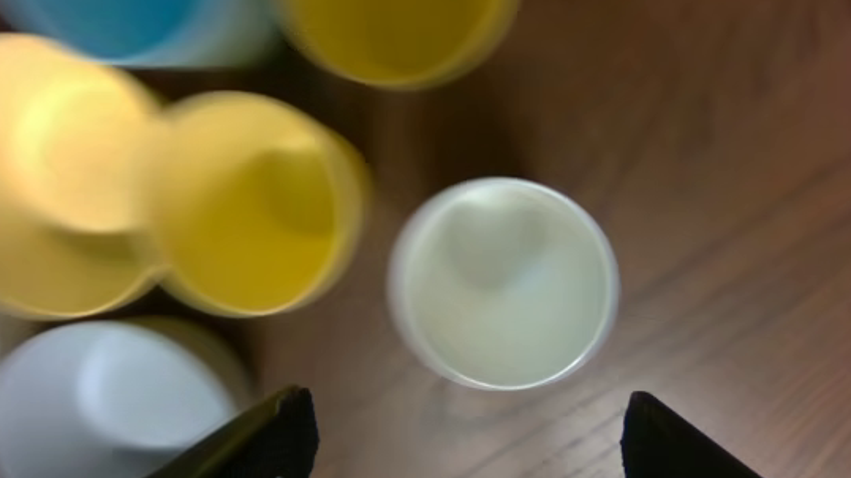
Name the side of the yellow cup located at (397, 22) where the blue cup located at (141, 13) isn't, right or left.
right

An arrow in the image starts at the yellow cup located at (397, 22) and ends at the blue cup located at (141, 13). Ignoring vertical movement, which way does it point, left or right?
left

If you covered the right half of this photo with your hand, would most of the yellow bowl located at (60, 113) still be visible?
yes

